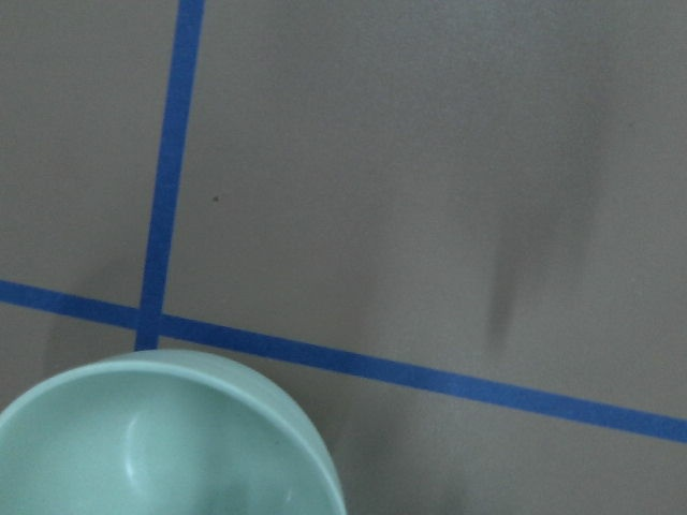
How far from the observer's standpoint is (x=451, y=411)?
209mm

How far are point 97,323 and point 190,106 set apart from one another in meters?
0.101

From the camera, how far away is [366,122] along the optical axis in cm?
19.0

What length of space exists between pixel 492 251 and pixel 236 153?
108 mm

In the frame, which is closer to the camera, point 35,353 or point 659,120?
point 659,120

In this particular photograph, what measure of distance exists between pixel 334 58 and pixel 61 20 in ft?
0.353

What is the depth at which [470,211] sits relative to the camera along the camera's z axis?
194 mm

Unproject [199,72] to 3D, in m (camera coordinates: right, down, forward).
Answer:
(-0.056, -0.071, 0.192)

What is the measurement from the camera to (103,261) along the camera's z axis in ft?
0.684

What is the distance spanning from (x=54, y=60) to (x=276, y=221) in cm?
10.8

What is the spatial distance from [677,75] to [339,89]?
0.124 meters

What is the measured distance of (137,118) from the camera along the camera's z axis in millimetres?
197

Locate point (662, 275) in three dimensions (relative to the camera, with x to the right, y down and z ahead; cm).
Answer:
(12.4, 0.8, 19.3)

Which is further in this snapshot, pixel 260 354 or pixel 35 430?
pixel 260 354

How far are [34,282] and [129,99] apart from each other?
0.293ft

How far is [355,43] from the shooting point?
0.609 feet

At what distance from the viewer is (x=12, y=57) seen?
7.70 inches

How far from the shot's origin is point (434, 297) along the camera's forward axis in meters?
0.201

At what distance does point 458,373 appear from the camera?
206mm

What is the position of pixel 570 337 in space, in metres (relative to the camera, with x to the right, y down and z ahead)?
(0.092, 0.033, 0.200)
